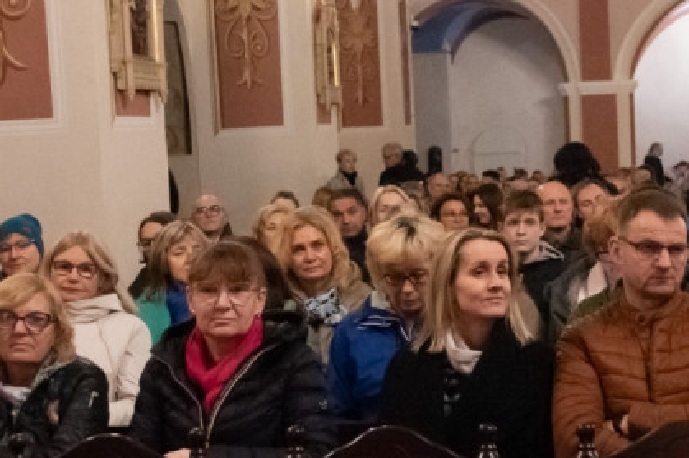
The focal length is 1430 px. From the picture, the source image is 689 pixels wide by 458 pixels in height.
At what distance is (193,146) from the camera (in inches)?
407

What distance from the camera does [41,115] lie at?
6181 millimetres

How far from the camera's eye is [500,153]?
20.4 metres

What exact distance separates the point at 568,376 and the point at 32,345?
1.29 meters

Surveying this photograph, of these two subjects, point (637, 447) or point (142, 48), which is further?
point (142, 48)

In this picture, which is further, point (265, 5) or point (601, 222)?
point (265, 5)

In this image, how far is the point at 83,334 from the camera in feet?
14.5

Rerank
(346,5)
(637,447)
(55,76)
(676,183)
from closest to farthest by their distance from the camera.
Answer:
(637,447) → (55,76) → (346,5) → (676,183)

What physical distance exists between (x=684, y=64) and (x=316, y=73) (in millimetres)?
11579

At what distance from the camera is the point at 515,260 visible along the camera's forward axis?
332 cm

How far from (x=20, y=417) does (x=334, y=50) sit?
839cm

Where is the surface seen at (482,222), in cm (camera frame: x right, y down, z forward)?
(56, -3, 577)

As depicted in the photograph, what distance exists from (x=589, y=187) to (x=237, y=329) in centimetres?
334

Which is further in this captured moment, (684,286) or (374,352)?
(684,286)

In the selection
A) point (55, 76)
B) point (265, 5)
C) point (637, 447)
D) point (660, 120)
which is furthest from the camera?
point (660, 120)

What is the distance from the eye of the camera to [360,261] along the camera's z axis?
648 cm

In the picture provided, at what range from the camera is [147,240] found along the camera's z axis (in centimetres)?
590

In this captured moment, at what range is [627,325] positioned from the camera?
305 centimetres

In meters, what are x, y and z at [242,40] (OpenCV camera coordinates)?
(-0.72, -1.35, 10.39)

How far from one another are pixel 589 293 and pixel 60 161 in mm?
2526

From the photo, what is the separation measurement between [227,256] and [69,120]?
3.05 m

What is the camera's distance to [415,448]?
8.66 feet

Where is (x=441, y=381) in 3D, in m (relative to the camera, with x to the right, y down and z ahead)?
(0.22, 0.34, 3.17)
